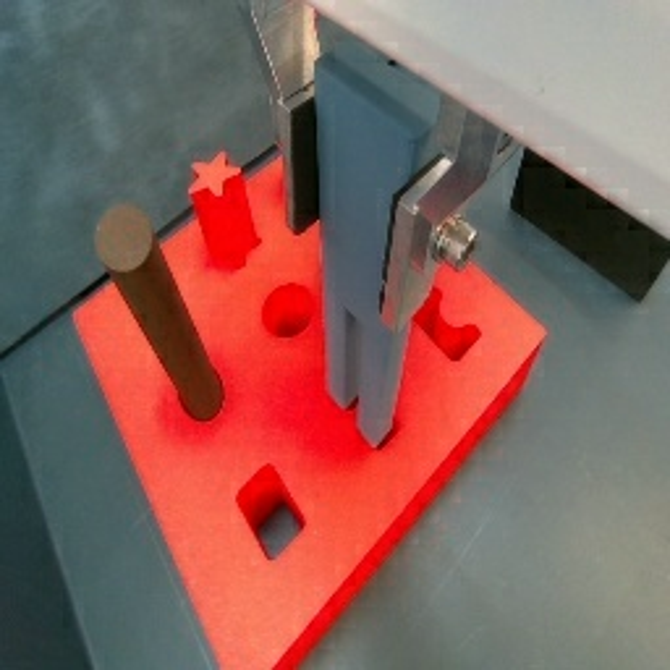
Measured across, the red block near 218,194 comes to 3.3 centimetres.
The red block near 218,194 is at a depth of 26.1 centimetres.
